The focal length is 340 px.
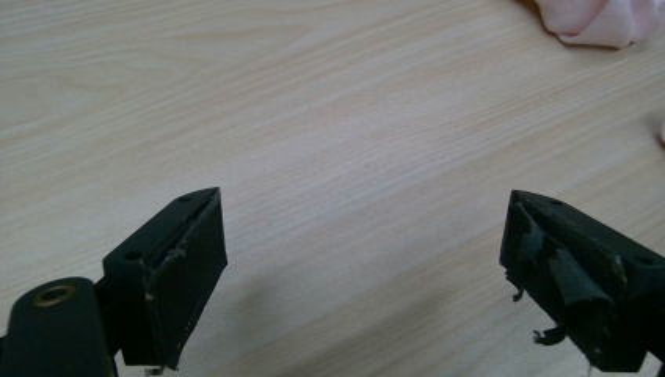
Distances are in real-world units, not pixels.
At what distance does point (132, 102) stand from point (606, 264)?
0.17 metres

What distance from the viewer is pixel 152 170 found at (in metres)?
0.14

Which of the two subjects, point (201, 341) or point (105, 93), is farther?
point (105, 93)

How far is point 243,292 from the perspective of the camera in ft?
0.38

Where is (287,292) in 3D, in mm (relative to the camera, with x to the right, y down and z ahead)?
(-15, 35, 115)

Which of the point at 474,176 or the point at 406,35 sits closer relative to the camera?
the point at 474,176

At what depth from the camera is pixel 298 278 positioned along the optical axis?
117 millimetres

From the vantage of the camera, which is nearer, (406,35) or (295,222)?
(295,222)

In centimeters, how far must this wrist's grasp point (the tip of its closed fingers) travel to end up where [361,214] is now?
1.6

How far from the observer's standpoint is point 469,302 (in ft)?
0.38

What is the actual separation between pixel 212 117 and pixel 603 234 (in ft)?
0.47

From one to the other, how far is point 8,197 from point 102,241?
44 mm

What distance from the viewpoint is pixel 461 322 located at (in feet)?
0.37

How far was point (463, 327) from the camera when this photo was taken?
0.11 metres

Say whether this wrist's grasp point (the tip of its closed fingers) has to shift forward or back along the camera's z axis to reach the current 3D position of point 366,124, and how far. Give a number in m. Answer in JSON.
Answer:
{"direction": "forward", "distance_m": 0.037}

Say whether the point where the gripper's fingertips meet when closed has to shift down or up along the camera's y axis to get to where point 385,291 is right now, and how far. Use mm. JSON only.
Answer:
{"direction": "down", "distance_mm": 28}

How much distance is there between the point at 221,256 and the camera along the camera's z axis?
0.326ft

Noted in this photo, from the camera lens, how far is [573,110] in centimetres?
15.9

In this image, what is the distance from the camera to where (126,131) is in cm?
14.5

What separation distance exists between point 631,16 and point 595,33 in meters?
0.01

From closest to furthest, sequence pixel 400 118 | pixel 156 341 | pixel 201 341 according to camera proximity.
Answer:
pixel 156 341
pixel 201 341
pixel 400 118

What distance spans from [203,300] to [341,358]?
4.9cm

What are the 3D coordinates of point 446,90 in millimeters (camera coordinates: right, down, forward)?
(54, -47, 162)

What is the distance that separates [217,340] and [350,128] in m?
0.10

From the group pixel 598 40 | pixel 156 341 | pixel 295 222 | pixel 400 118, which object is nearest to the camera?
pixel 156 341

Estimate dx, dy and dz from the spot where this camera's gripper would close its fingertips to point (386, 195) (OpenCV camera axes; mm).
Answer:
(12, -5, 20)

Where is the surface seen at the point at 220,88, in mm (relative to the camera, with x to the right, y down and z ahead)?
(-52, -46, 158)
